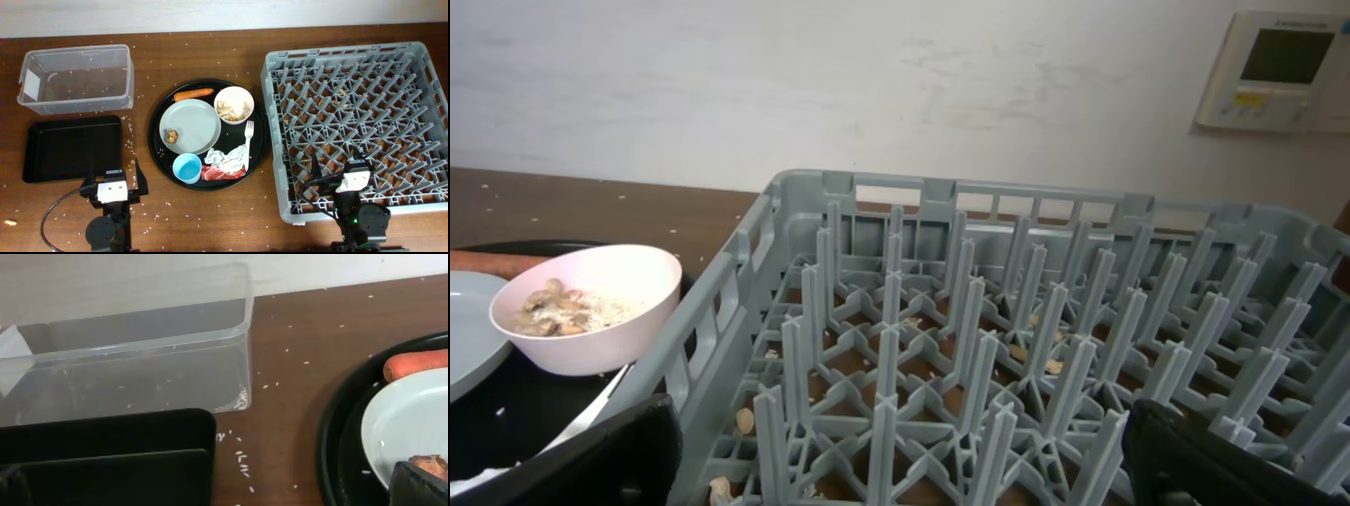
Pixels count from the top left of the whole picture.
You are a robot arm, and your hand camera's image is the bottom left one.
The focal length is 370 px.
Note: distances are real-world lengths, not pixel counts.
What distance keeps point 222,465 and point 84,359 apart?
157 millimetres

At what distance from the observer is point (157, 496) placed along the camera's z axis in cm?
30.8

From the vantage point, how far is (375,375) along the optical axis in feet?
1.196

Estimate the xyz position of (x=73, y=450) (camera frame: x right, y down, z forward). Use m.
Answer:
(-0.145, 0.068, 0.357)

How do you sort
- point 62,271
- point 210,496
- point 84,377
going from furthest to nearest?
point 62,271 → point 84,377 → point 210,496

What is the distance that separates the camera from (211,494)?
0.301 meters

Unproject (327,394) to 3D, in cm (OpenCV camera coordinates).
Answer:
(10.4, 1.4, 37.8)

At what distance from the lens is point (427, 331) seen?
1.440 feet

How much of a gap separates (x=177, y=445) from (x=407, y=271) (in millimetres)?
463

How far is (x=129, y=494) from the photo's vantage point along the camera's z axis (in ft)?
1.033

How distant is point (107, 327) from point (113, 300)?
0.128 metres

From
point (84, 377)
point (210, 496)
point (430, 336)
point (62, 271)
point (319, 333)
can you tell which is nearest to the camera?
point (210, 496)

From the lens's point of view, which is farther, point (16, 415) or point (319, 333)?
point (319, 333)

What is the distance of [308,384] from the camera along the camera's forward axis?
0.395 metres

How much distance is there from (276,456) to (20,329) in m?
0.384

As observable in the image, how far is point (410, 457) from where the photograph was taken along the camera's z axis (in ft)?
0.960

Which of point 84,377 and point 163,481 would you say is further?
point 84,377

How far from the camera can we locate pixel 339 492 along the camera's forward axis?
0.883 ft

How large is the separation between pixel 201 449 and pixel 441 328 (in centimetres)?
31.8

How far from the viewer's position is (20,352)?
47.6 cm

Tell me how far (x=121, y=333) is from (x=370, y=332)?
342 mm

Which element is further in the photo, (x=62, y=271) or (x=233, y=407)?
(x=62, y=271)

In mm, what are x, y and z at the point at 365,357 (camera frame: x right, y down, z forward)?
(158, -26, 417)
